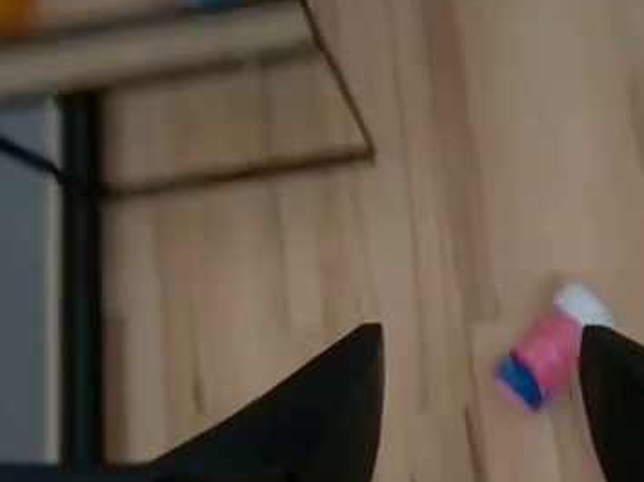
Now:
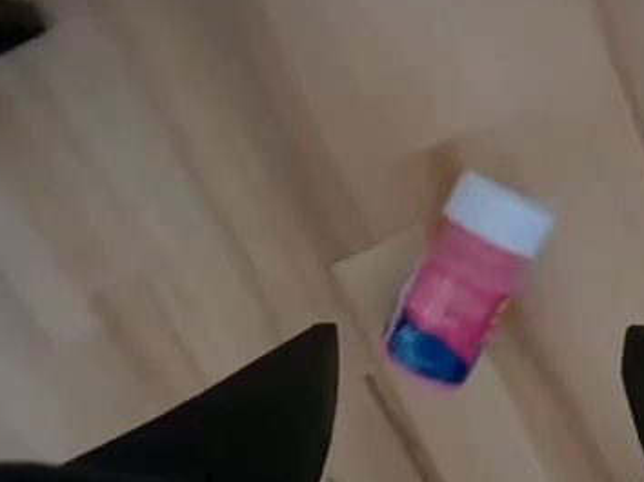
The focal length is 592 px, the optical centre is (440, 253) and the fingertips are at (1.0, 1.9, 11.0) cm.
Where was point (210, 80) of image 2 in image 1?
[442, 207]
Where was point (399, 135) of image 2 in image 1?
[531, 259]
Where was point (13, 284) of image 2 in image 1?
[289, 288]
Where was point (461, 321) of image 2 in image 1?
[547, 364]
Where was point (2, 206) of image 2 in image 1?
[306, 242]
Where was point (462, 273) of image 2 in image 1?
[554, 335]
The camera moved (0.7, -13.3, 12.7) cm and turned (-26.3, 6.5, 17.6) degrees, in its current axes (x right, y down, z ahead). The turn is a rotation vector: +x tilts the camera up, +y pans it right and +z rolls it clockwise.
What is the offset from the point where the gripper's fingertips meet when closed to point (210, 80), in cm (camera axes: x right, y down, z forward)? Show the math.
Match in image 1: (442, 207)
Lens distortion: small
With the camera's turn undone = (442, 207) rotated by (26.3, -6.5, -17.6) degrees = (306, -83)
Disparity in y = -83 - 80 = -163 px
Pixels from centre = -83 - 253 = -336 px
Depth = (focal length * move down - pixels from centre * move ahead) / disparity = (592 * (-13.3) - (-336) * 12.7) / (-163) = (-7873.6 - (-4267.2)) / (-163) = -3606.4 / (-163) = 22.1 cm
Right of the camera = (x - centre x) * depth / focal length = (210 - 440) * 22.1 / 592 = -8.6 cm
Down from the camera = (y - centre y) * depth / focal length = (80 - 253) * 22.1 / 592 = -6.5 cm
From the fingertips = (right, down, depth) - fingertips = (-8.6, -6.5, 22.1) - (1.0, 1.9, 11.0) = (-9.6, -8.4, 11.1) cm
Would the fingertips close on that exact spot? no
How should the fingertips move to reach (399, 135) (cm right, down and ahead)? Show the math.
Match in image 1: (531, 259)
Lens distortion: small
With the camera's turn undone = (531, 259) rotated by (26.3, -6.5, -17.6) degrees = (422, -48)
Disparity in y = -48 - 135 = -183 px
Pixels from centre = -48 - 253 = -301 px
Depth = (focal length * move down - pixels from centre * move ahead) / disparity = (592 * (-13.3) - (-301) * 12.7) / (-183) = (-7873.6 - (-3822.7)) / (-183) = -4050.9 / (-183) = 22.1 cm
Right of the camera = (x - centre x) * depth / focal length = (399 - 440) * 22.1 / 592 = -1.5 cm
Down from the camera = (y - centre y) * depth / focal length = (135 - 253) * 22.1 / 592 = -4.4 cm
From the fingertips = (right, down, depth) - fingertips = (-1.5, -4.4, 22.1) - (1.0, 1.9, 11.0) = (-2.5, -6.3, 11.1) cm
Would the fingertips close on that exact spot? no
